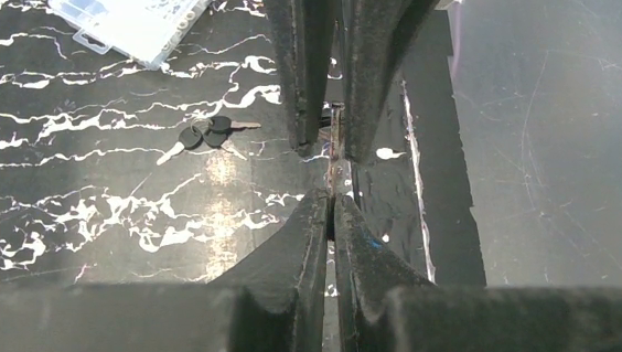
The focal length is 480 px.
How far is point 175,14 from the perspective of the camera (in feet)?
1.729

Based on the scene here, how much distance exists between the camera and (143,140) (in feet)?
1.689

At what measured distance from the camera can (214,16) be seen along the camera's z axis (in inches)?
22.04

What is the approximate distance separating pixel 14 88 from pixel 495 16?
1.838 ft

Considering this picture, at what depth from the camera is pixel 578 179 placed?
49.7cm

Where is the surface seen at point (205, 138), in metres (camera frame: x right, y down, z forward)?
(-0.111, -0.040, 0.511)

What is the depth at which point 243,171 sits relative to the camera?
0.504m

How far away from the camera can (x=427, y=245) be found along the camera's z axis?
479mm

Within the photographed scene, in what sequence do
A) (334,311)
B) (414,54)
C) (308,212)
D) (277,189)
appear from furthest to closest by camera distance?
(414,54), (277,189), (334,311), (308,212)

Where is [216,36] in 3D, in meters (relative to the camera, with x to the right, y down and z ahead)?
(-0.109, -0.162, 0.552)

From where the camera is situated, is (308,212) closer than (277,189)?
Yes

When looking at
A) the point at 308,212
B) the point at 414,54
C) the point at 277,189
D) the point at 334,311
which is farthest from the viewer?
the point at 414,54

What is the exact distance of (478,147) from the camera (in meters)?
0.509

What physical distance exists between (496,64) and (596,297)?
1.834ft

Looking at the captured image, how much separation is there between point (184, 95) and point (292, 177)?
153 millimetres

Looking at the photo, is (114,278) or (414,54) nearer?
(114,278)

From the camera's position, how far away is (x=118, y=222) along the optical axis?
1.609 feet

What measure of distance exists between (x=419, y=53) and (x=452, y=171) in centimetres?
14.6

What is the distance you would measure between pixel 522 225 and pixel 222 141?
1.065 feet

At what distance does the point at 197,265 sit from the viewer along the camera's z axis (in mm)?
477

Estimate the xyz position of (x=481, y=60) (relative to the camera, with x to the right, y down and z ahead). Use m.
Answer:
(0.199, -0.135, 0.539)

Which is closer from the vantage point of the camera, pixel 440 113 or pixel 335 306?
pixel 335 306

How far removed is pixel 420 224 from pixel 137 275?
0.929 ft
